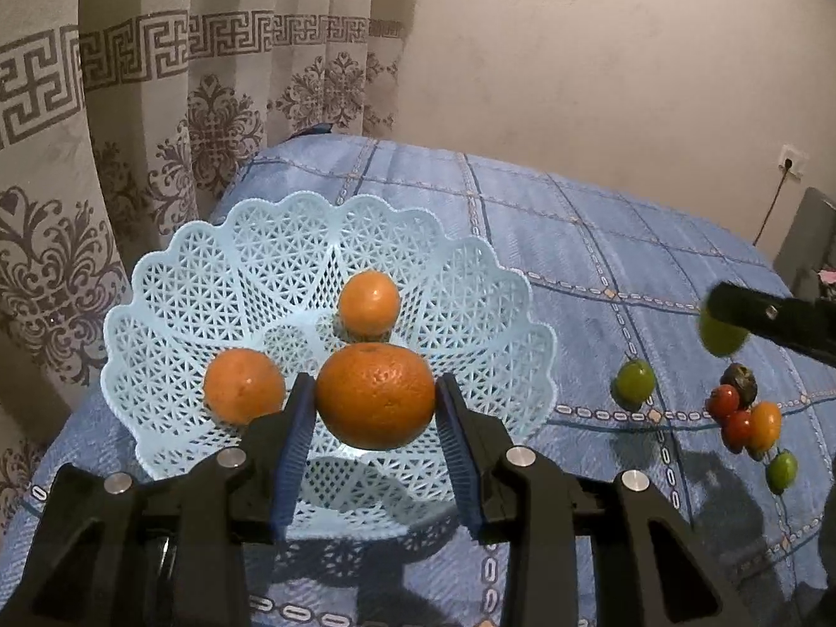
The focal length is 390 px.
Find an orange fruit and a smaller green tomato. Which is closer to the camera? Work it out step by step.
Orange fruit: pixel (375, 390), depth ≈ 10.7 cm
Smaller green tomato: pixel (634, 382), depth ≈ 20.5 cm
Depths: 10.7 < 20.5
Closer to the camera: orange fruit
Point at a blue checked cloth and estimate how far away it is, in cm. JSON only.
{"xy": [620, 273], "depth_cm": 32.8}
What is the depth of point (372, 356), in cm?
11.4
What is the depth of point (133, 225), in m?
0.274
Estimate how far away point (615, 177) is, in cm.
103.0
